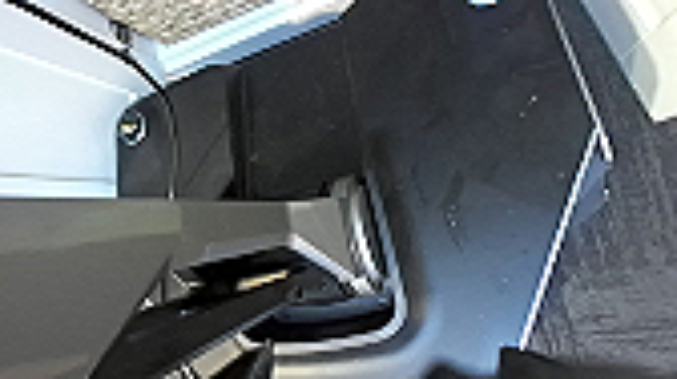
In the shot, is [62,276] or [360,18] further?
[360,18]

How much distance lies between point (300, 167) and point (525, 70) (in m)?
0.287

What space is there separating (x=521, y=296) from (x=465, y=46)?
0.275 m

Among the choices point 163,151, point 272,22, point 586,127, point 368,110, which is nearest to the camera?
point 586,127

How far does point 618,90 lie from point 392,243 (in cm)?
47.9

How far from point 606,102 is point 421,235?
436 millimetres

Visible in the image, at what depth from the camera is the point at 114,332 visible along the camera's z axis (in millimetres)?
122

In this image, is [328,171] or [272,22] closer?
[328,171]

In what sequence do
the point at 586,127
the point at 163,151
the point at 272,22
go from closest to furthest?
the point at 586,127
the point at 163,151
the point at 272,22

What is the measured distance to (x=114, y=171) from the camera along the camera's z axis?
0.630 meters

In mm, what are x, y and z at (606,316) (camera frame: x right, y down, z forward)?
(442, 197, 556)

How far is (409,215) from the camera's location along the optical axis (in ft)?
1.292

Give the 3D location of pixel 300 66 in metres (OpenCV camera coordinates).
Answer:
(-0.043, -0.188, 0.524)

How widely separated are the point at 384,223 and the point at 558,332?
1.411 feet

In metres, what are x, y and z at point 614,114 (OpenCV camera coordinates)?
(0.459, -0.125, 0.561)

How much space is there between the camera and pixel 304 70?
51.9 centimetres

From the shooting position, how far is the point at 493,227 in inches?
14.21

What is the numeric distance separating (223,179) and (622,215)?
0.616 meters

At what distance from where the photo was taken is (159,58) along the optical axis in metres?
0.791

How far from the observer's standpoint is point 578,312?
569 millimetres

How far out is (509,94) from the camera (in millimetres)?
374

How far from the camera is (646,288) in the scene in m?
0.539

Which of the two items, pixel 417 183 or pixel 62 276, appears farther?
pixel 417 183
